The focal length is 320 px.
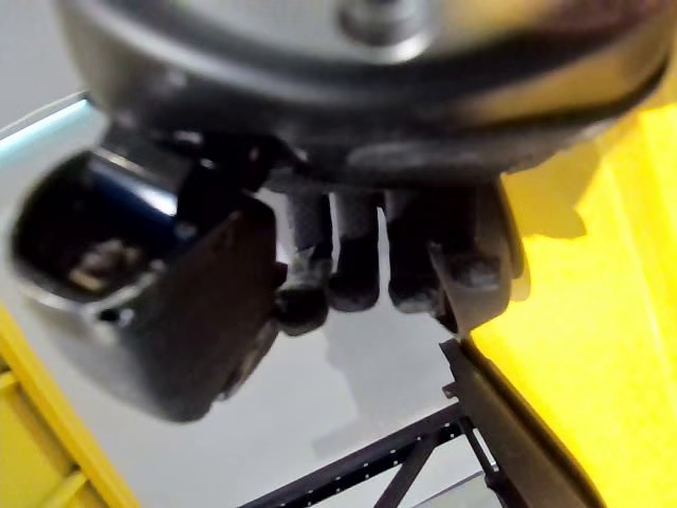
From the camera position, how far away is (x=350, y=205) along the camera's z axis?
0.12m

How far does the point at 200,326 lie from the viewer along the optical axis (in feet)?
0.20

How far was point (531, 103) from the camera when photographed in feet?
0.16

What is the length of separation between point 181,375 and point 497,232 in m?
0.12

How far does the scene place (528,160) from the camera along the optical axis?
0.208ft

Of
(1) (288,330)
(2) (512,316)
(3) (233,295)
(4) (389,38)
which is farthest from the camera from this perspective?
(2) (512,316)

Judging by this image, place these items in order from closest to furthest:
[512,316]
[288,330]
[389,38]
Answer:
[389,38], [288,330], [512,316]

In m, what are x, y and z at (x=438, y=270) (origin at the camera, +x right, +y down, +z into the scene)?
(0.032, 0.003, 0.111)

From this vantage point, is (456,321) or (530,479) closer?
(456,321)

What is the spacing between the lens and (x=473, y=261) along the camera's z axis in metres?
0.10

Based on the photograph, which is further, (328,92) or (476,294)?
(476,294)

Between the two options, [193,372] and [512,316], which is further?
[512,316]

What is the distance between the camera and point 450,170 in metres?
0.07

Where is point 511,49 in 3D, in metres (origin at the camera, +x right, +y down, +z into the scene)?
(0.024, -0.031, 0.046)

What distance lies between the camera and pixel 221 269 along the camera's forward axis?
0.06m

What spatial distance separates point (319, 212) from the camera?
0.12 meters

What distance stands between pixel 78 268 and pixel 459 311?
0.11 m

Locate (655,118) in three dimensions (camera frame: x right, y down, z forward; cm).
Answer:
(6.6, -3.1, 6.8)

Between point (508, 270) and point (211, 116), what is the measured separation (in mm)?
118

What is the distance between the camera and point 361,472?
0.61 metres

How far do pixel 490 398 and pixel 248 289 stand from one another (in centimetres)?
21.7

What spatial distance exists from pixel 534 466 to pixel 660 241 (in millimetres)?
164
